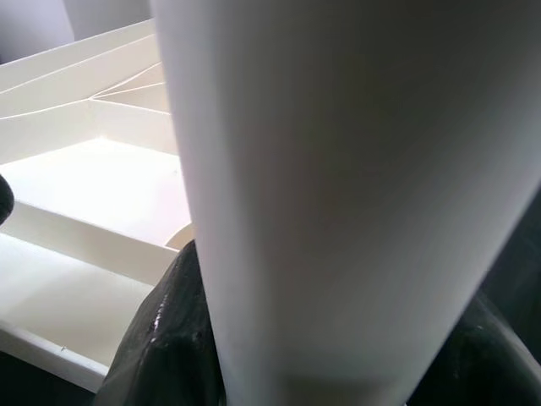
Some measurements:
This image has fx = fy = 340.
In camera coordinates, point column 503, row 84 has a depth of 4.3 centimetres.
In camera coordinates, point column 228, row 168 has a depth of 5.4 centimetres.
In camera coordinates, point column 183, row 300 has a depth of 6.1 centimetres.
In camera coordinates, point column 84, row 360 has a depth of 9.5 centimetres.
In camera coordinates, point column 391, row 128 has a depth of 4.4 centimetres.
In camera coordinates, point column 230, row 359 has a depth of 6.1 centimetres.
